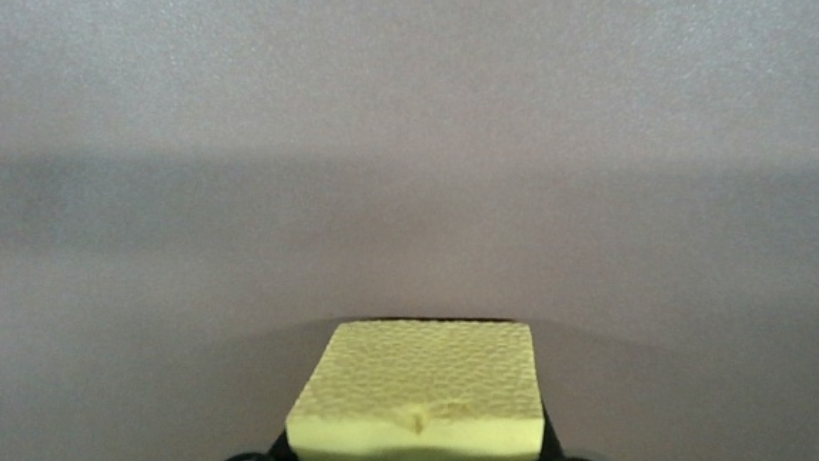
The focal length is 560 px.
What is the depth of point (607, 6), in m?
0.157
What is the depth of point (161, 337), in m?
0.182
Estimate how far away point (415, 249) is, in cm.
17.3
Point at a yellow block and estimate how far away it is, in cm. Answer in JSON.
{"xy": [414, 424], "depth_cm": 12.1}
